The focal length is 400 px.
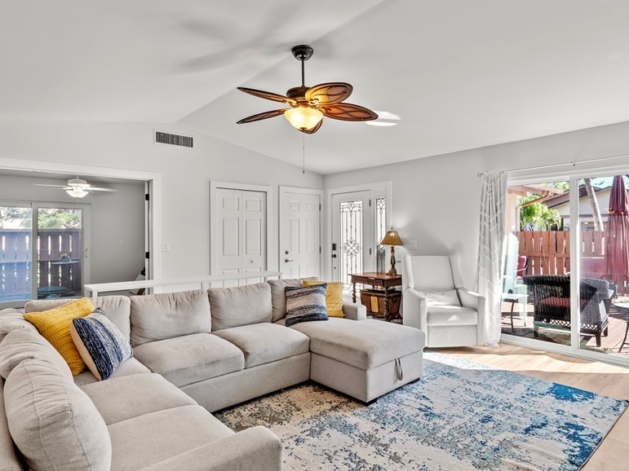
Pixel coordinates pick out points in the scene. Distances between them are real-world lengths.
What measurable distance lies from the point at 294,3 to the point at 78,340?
2327 millimetres

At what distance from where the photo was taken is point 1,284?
6.79 meters

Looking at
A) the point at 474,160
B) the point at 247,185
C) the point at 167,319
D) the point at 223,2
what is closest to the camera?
the point at 223,2

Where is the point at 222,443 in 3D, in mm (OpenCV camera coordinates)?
(-318, 722, 1422)

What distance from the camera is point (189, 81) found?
3.42 meters

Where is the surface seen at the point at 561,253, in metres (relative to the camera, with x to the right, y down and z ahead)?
(2.65, 0.19, 4.24)

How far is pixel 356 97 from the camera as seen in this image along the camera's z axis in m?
3.72

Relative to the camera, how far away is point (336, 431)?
262 centimetres

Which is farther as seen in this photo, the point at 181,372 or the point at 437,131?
the point at 437,131

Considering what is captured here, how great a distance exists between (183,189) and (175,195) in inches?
4.9

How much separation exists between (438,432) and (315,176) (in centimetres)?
480

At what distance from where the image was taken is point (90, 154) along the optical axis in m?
4.49

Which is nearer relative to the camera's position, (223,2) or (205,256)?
(223,2)

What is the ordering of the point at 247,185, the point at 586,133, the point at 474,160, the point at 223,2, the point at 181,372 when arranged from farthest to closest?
the point at 247,185
the point at 474,160
the point at 586,133
the point at 181,372
the point at 223,2

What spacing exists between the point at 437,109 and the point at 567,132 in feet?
4.73

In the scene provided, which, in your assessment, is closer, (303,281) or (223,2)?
(223,2)

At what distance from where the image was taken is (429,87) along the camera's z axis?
3.42m

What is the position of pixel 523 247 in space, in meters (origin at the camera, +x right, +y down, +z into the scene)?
(2.41, 0.13, 4.57)

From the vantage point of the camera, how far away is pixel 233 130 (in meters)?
5.19

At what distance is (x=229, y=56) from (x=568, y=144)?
3483mm

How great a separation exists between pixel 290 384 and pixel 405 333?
1018 millimetres

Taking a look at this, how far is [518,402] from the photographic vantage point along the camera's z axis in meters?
3.03

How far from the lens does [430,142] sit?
4.78 metres
